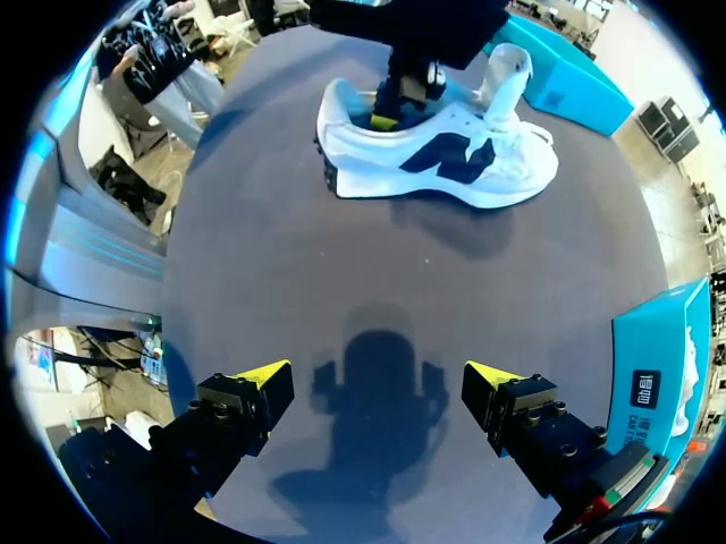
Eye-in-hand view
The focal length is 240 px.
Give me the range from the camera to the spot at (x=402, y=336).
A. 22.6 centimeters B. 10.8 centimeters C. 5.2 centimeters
A. 22.6 centimeters
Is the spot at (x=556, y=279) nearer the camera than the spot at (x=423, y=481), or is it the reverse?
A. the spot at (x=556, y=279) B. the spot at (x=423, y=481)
B. the spot at (x=423, y=481)
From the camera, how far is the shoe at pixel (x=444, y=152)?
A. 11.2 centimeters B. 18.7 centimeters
B. 18.7 centimeters
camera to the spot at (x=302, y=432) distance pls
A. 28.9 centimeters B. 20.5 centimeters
B. 20.5 centimeters
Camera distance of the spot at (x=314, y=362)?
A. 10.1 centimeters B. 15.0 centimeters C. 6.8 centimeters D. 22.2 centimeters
D. 22.2 centimeters
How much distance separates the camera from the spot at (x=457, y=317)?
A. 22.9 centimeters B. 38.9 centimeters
A. 22.9 centimeters
